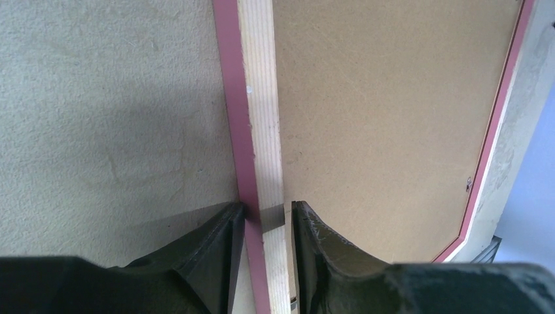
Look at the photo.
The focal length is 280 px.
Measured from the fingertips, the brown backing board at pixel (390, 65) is 0.121m away.
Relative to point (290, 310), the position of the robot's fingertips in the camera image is higher.
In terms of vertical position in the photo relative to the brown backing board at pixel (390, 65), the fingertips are further down.
